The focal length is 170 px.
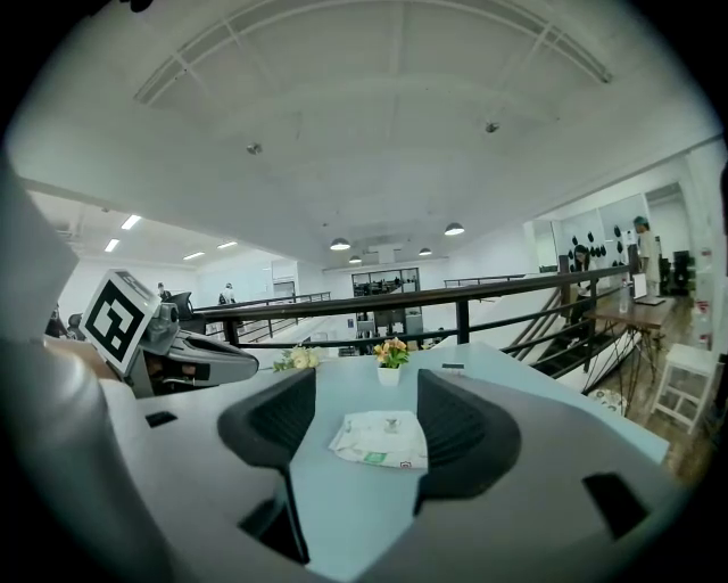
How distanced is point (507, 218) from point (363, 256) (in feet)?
16.613

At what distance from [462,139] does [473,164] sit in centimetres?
81.4

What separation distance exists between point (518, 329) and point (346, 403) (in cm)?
307.7

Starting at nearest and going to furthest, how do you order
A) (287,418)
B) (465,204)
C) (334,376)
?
(287,418), (334,376), (465,204)

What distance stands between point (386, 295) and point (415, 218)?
4970mm

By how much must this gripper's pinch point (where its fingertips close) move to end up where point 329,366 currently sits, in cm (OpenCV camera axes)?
(-14.4, 27.1, 56.2)

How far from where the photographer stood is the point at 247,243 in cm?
318.6

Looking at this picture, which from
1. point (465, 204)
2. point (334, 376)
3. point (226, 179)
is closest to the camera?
point (334, 376)

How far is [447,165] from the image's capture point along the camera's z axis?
9.517 feet

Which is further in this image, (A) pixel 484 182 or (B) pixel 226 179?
(A) pixel 484 182

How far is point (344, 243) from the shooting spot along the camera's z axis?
4.185 m

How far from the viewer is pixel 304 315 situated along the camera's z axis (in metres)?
0.870

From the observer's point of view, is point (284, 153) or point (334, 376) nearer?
point (334, 376)

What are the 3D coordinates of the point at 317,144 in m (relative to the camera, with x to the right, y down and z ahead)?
(-0.774, -2.337, 2.254)

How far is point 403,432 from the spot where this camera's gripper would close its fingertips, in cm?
26.0

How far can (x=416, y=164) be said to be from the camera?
291.7 centimetres

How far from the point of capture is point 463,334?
831mm

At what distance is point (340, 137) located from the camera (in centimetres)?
218.8

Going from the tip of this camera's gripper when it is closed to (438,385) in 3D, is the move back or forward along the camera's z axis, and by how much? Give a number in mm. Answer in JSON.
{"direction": "back", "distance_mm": 36}

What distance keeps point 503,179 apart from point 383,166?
2.551 metres

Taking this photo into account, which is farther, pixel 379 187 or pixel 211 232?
pixel 379 187

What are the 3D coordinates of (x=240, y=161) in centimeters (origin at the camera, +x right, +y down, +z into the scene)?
(-216.2, -219.5, 217.0)

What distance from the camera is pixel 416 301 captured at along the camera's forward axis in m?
0.822

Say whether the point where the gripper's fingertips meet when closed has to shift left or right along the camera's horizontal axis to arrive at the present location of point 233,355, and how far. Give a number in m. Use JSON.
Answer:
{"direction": "left", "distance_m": 0.146}

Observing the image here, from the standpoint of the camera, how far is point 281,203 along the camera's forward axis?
3.659 m

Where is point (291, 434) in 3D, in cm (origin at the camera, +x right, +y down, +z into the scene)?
(-3.5, 6.9, 6.3)

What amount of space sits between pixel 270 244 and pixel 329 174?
7.093 ft
